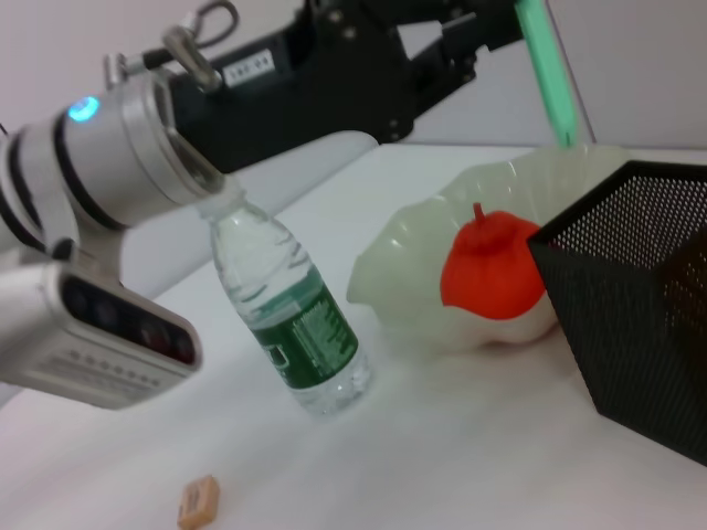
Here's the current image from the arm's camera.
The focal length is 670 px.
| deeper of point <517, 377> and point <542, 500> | point <517, 377> |
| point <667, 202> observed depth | 32.0 centimeters |
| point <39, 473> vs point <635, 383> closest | point <635, 383> |
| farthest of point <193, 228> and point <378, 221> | point <193, 228> |
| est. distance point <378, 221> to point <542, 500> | 43.3 centimeters |
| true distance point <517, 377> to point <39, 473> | 43.7 centimeters |
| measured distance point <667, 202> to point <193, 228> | 65.5 centimeters |
